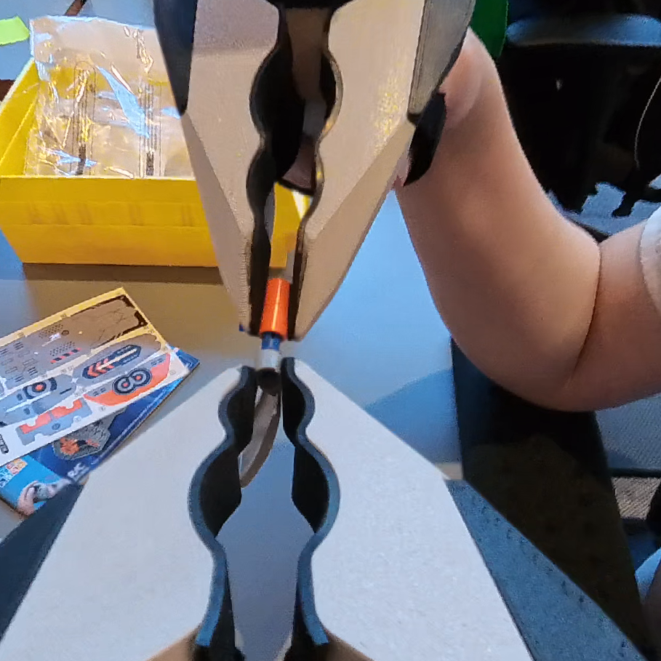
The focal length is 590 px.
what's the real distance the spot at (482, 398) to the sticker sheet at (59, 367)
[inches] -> About 13.7 in apart.
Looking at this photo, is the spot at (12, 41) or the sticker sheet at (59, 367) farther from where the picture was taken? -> My answer is the spot at (12, 41).
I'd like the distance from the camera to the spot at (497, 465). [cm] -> Roughly 41.9 cm from the viewpoint.
